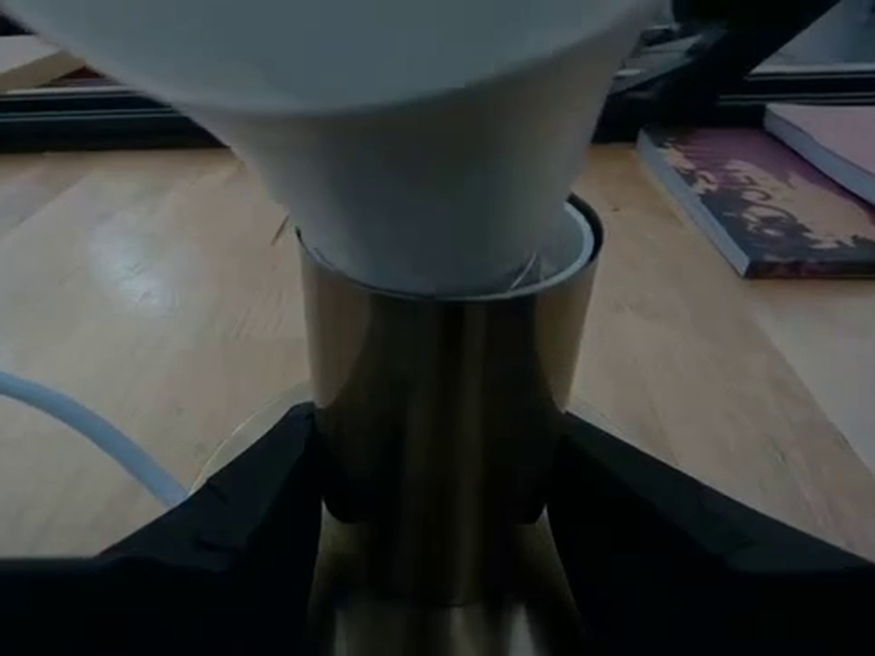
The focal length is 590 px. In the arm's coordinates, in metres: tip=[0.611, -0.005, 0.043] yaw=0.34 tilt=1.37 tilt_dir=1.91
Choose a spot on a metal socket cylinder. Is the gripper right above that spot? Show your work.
Metal socket cylinder: at (440, 370)
Going straight down, the gripper lands at: (435, 549)
Error right in the picture ≈ -0.002 m
Error up in the picture ≈ -0.028 m (measured parallel to the ground, though from here the point appears above the landing spot)
Picture right, in the arm's axes = (cos(yaw), sin(yaw)) = (cos(0.34), sin(0.34)) = (0.943, 0.333)
Picture up, in the arm's axes = (-sin(yaw), cos(yaw)) = (-0.333, 0.943)
Move = error right · picture right + error up · picture up = -0.002 · (0.943, 0.333) + (-0.028) · (-0.333, 0.943) = (0.007, -0.027) m
Goal = tip + move = (0.611, -0.005) + (0.007, -0.027) = (0.618, -0.032) m
Length of the move = √(0.007² + (-0.027)²) = 0.028 m
Lined up (within 0.02 m)? 0.028 ≥ 0.02, so no
